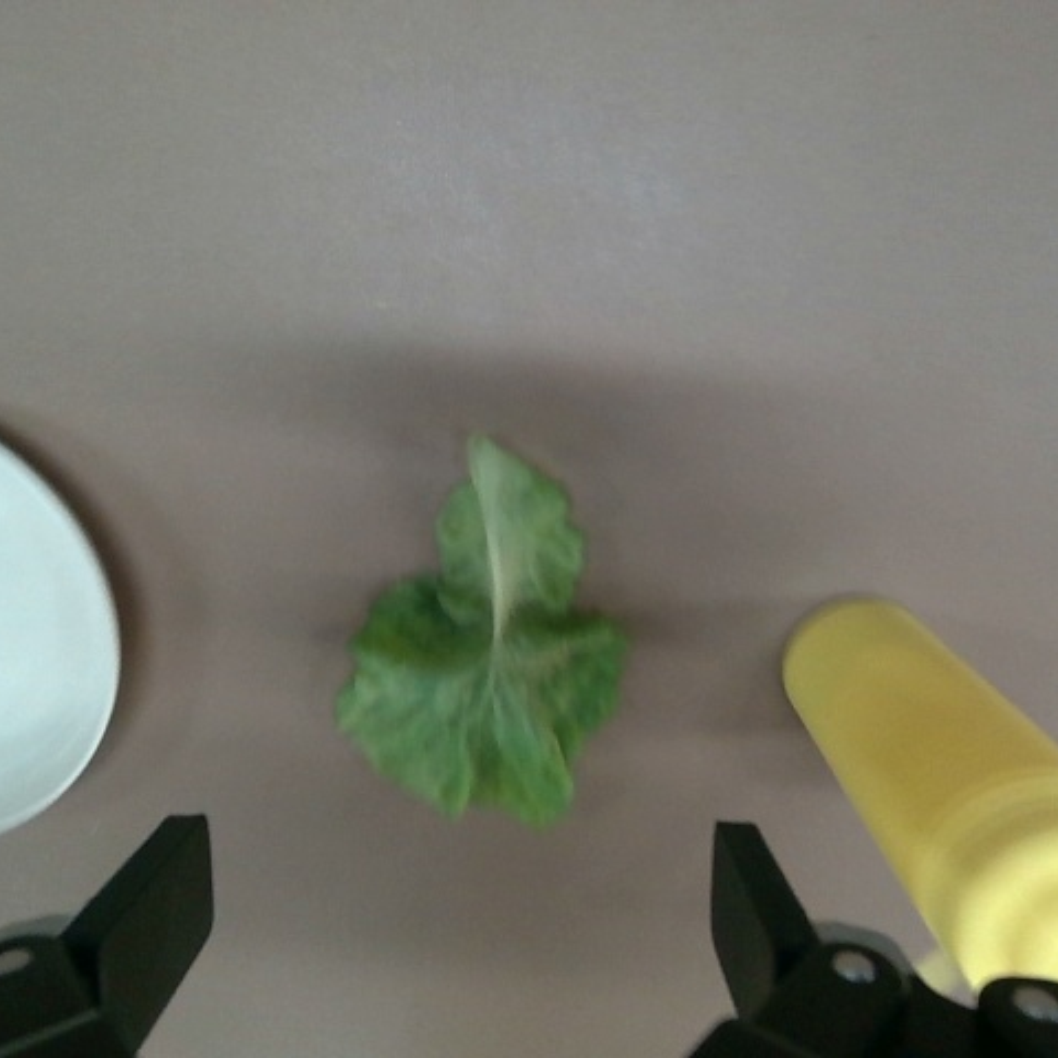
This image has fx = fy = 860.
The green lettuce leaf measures 11 centimetres across.
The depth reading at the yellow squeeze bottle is 21 centimetres.
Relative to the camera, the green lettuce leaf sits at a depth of 36 centimetres.
